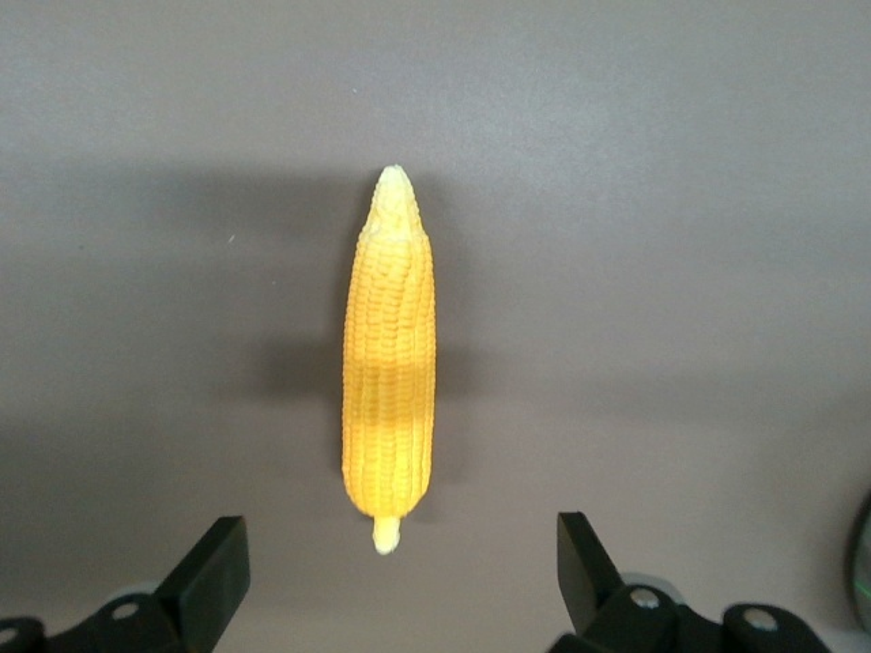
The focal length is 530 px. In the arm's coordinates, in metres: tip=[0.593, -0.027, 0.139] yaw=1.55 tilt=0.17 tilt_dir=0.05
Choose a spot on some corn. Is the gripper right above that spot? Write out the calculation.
Corn: pixel (389, 367)
Going straight down, the gripper lands at: (411, 400)
Gap right in the picture ≈ -0.010 m
Gap up in the picture ≈ 0.017 m
Picture right, in the arm's axes = (cos(yaw), sin(yaw)) = (cos(1.55), sin(1.55)) = (0.021, 1.000)
Picture up, in the arm's axes = (-sin(yaw), cos(yaw)) = (-1.000, 0.021)
Move = gap right * picture right + gap up * picture up = -0.010 * (0.021, 1.000) + 0.017 * (-1.000, 0.021) = (-0.017, -0.010) m
Target = tip + move = (0.593, -0.027) + (-0.017, -0.010) = (0.576, -0.037) m
Length of the move = sqrt((-0.017)^2 + (-0.010)^2) = 0.01972 m
Lined up (within 0.02 m)? 0.01972 < 0.02, so yes
